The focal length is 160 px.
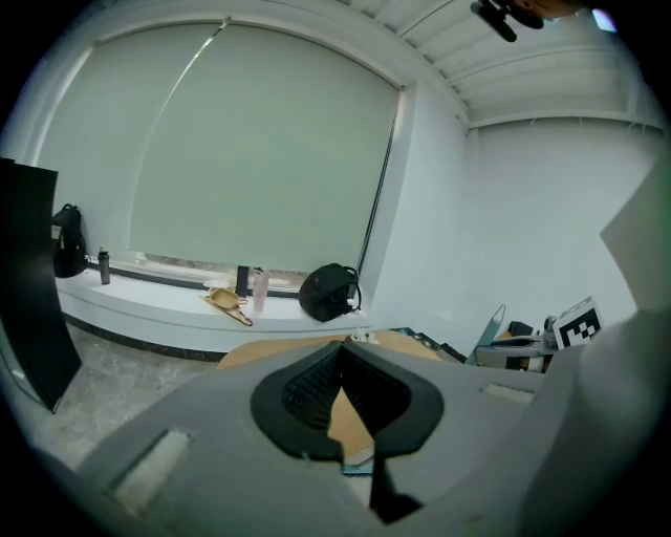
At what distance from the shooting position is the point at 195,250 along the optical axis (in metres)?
0.78

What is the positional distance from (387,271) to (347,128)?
44.58 inches

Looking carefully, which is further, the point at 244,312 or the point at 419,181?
the point at 419,181

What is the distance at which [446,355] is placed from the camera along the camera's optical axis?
1.42 m

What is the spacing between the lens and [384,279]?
3.869ft

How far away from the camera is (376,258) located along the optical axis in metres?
1.21

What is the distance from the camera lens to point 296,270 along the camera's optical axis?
3.647 feet

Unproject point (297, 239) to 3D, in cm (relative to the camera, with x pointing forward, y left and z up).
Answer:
(105.8, 27.8, 17.1)

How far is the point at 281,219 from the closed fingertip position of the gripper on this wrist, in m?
1.00

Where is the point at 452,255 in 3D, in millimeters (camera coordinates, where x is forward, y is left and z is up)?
(1570, -1294, 104)

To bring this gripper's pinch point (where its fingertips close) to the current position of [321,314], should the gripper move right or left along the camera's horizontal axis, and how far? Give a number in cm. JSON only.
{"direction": "left", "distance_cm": 11.1}

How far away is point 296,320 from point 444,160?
1865 millimetres

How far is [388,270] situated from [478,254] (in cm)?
108.6

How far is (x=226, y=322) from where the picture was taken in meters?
0.77

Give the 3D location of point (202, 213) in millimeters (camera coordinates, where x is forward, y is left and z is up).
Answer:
(752, 802, 305)

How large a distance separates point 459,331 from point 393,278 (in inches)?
42.12

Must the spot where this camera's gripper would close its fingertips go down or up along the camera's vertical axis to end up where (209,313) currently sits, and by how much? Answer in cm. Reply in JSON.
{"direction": "down", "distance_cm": 21.9}

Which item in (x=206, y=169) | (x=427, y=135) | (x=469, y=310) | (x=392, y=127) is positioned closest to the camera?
(x=206, y=169)

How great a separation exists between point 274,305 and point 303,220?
61.5 centimetres

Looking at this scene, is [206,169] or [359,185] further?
[359,185]

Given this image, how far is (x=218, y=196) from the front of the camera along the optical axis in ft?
2.53

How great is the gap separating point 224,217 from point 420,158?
1.49 meters

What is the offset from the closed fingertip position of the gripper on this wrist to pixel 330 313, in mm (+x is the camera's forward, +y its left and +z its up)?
(889, 54, -260)

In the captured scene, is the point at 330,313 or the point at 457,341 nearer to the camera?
the point at 330,313

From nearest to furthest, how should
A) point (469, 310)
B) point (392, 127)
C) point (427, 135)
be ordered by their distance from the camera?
point (427, 135), point (392, 127), point (469, 310)

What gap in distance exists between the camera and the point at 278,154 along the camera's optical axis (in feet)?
2.79

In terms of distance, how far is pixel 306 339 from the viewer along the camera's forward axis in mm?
682
